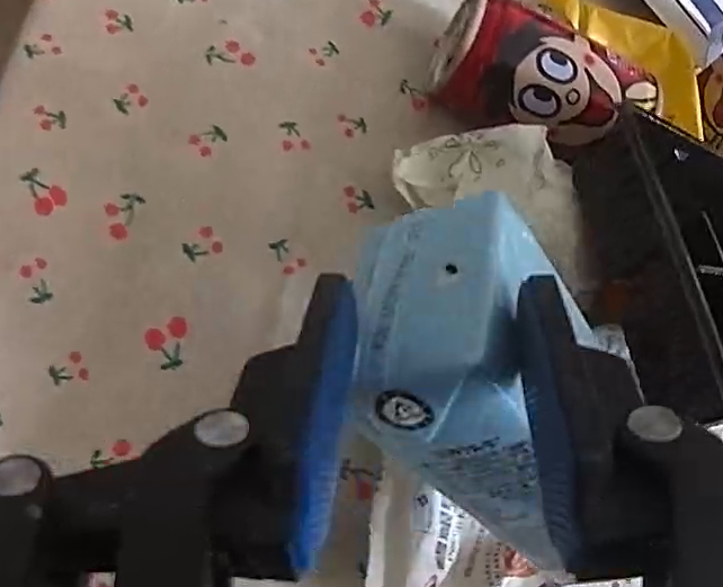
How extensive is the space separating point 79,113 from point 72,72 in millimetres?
17

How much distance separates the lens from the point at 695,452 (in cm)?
7.2

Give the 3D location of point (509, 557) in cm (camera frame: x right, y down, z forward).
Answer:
(4.8, 9.5, 22.9)

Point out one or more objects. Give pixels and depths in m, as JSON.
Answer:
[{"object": "blue carton", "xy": [448, 350], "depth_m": 0.117}, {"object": "table", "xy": [195, 44], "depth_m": 0.247}]

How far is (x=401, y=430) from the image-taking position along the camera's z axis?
5.21 inches

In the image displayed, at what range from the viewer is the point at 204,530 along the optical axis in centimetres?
7.0

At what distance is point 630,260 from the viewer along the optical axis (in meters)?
0.21

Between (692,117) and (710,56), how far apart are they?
0.150ft

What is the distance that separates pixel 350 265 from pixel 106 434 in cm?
10.4

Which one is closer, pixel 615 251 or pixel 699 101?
pixel 615 251

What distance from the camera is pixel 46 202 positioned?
218mm

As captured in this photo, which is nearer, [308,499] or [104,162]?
[308,499]

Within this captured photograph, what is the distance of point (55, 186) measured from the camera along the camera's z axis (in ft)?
0.73

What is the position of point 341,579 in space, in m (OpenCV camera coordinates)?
(-0.008, 0.096, 0.217)

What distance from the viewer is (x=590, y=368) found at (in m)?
0.09

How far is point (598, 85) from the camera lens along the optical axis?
0.806ft

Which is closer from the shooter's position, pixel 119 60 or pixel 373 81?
pixel 119 60

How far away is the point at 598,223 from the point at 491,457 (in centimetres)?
11.6
